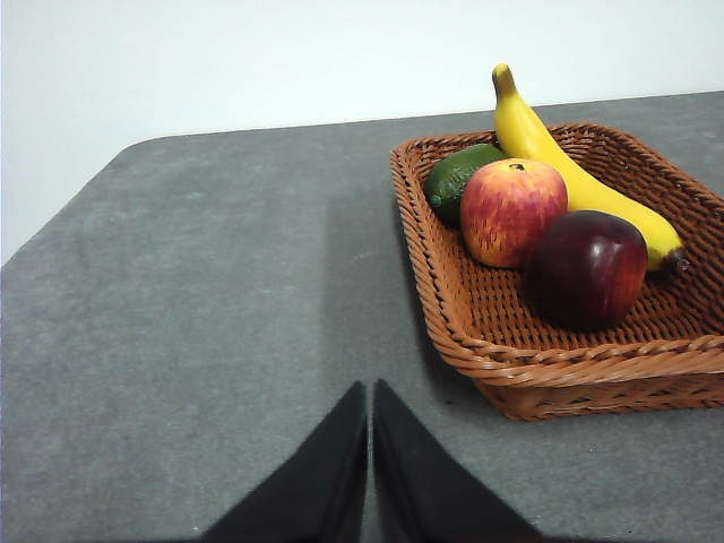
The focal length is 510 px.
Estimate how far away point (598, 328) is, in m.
0.287
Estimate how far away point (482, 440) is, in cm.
25.0
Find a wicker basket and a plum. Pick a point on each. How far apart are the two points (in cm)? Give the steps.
Wicker basket: at (453, 328), depth ≈ 22.4 cm
Plum: at (585, 268), depth ≈ 26.5 cm
Gap across the image ≈ 7.9 cm
Depth gap = 26.5 − 22.4 = 4.1 cm
Total distance = √(gap across the image² + depth gap²) = √(7.9² + 4.1²) = 8.9 cm
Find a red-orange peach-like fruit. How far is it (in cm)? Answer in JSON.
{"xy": [511, 210], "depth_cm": 31.8}
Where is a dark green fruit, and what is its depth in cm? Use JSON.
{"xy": [455, 177], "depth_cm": 38.3}
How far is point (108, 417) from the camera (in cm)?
27.7
